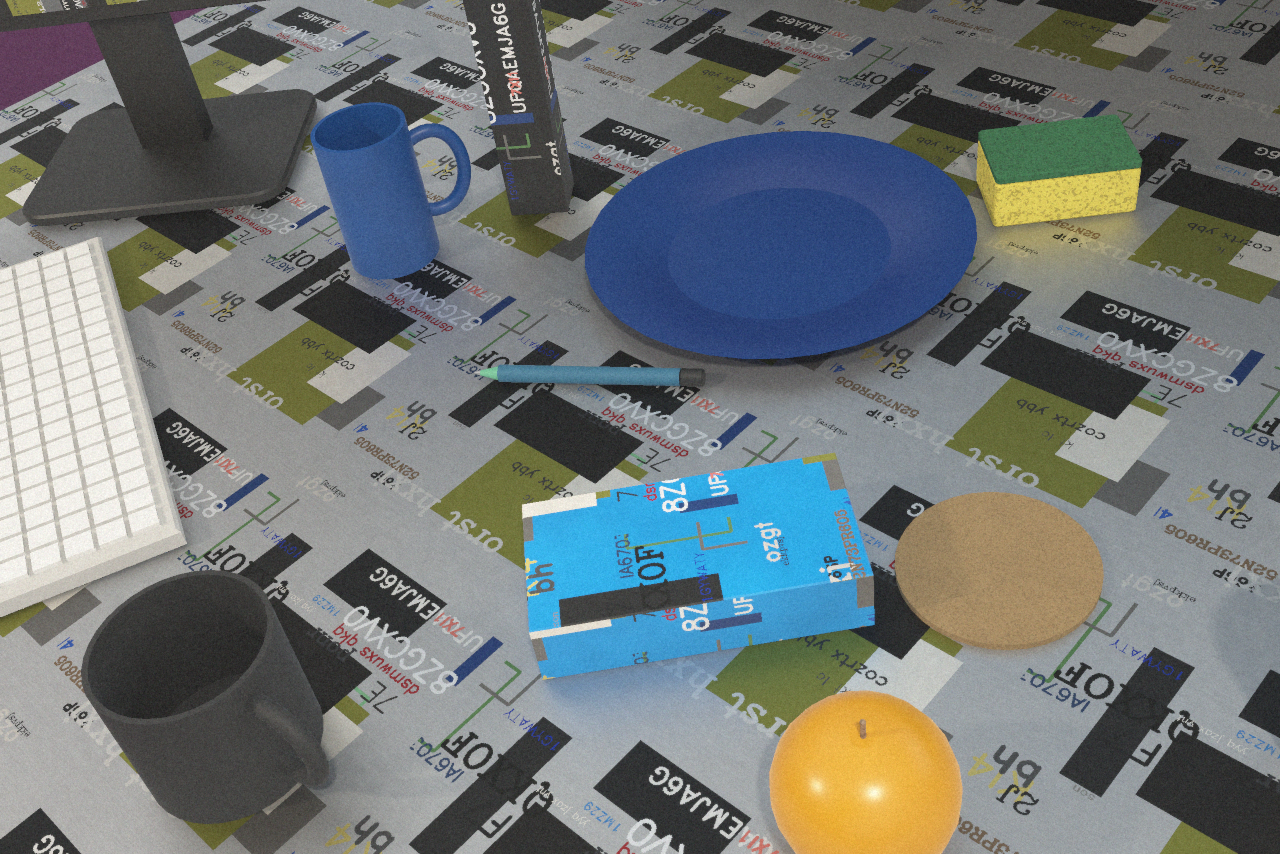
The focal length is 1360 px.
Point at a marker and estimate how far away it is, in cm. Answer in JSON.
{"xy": [596, 375], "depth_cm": 84.4}
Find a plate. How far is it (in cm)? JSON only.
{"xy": [780, 245], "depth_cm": 92.9}
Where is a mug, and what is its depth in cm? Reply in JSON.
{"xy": [188, 667], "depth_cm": 69.4}
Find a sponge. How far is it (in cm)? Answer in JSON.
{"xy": [1058, 170], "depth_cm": 88.9}
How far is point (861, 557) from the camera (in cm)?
66.8
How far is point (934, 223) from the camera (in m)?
0.911
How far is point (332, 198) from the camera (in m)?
0.937
